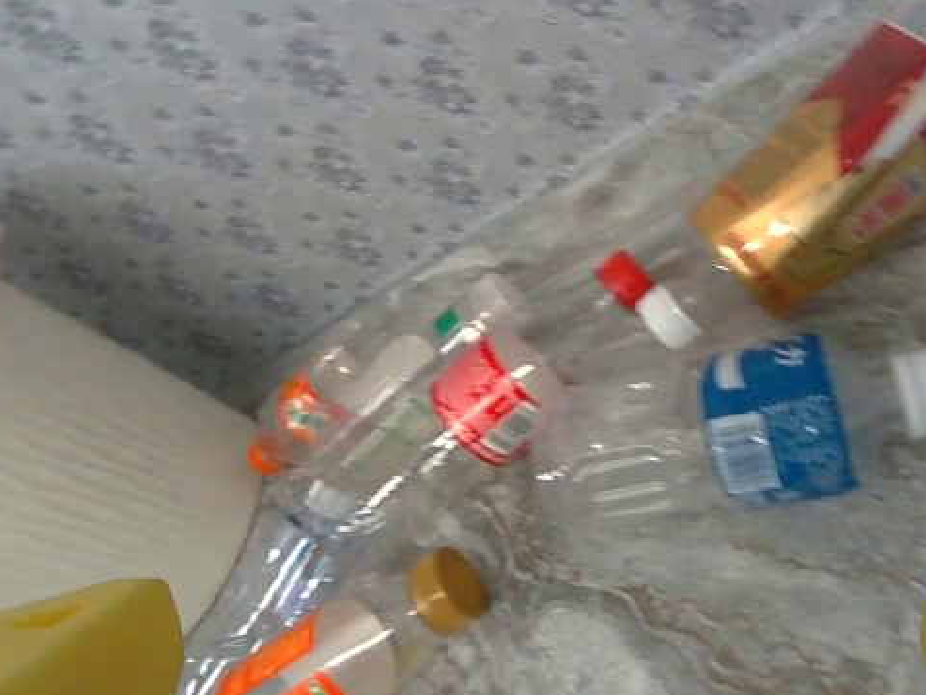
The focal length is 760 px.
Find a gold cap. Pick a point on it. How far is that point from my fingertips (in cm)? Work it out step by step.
Where the fingertips would meet: pixel (552, 608), depth ≈ 9.3 cm
Gold cap: pixel (449, 593), depth ≈ 36.2 cm
Forward = object depth − fingertip depth = 36.2 − 9.3 = 26.9 cm
Right of the fingertips ≈ -4.6 cm
Down from the fingertips ≈ 9.5 cm
Distance = √(forward² + right² + down²) = √(26.9² + (-4.6)² + 9.5²) = 28.9 cm
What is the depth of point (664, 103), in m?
0.51
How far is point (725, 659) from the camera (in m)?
0.29
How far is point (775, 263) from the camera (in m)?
0.31
